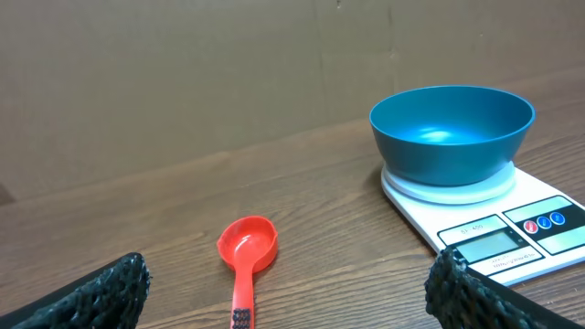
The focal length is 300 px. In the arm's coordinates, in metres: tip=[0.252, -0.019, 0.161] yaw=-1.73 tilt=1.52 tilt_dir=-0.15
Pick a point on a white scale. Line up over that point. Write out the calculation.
White scale: pixel (512, 232)
Going straight down, the gripper lands: below the image
Offset right in the image ~ 0.183 m
Offset up in the image ~ 0.146 m
Image right, in the arm's axes = (cos(yaw), sin(yaw)) = (cos(-1.73), sin(-1.73)) = (-0.159, -0.987)
Image up, in the arm's axes = (-sin(yaw), cos(yaw)) = (0.987, -0.159)
Move = offset right * image right + offset up * image up = 0.183 * (-0.159, -0.987) + 0.146 * (0.987, -0.159) = (0.115, -0.204) m
Goal = tip + move = (0.252, -0.019) + (0.115, -0.204) = (0.367, -0.223) m
Length of the move = sqrt(0.115**2 + (-0.204)**2) = 0.234 m
Already lined up (within 0.02 m)? 0.234 >= 0.02, so no
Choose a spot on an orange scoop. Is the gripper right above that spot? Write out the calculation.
Orange scoop: pixel (247, 251)
Going straight down, the gripper lands: below the image
Offset right in the image ~ -0.080 m
Offset up in the image ~ 0.176 m
Image right, in the arm's axes = (cos(yaw), sin(yaw)) = (cos(-1.73), sin(-1.73)) = (-0.159, -0.987)
Image up, in the arm's axes = (-sin(yaw), cos(yaw)) = (0.987, -0.159)
Move = offset right * image right + offset up * image up = -0.080 * (-0.159, -0.987) + 0.176 * (0.987, -0.159) = (0.186, 0.051) m
Goal = tip + move = (0.252, -0.019) + (0.186, 0.051) = (0.438, 0.032) m
Length of the move = sqrt(0.186**2 + 0.051**2) = 0.193 m
Lined up (within 0.02 m)? 0.193 >= 0.02, so no
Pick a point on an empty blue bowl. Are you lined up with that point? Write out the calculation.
Empty blue bowl: pixel (452, 132)
Going straight down, the gripper lands: below the image
Offset right in the image ~ 0.197 m
Offset up in the image ~ 0.306 m
Image right, in the arm's axes = (cos(yaw), sin(yaw)) = (cos(-1.73), sin(-1.73)) = (-0.159, -0.987)
Image up, in the arm's axes = (-sin(yaw), cos(yaw)) = (0.987, -0.159)
Move = offset right * image right + offset up * image up = 0.197 * (-0.159, -0.987) + 0.306 * (0.987, -0.159) = (0.271, -0.243) m
Goal = tip + move = (0.252, -0.019) + (0.271, -0.243) = (0.523, -0.262) m
Length of the move = sqrt(0.271**2 + (-0.243)**2) = 0.364 m
Lined up (within 0.02 m)? 0.364 >= 0.02, so no
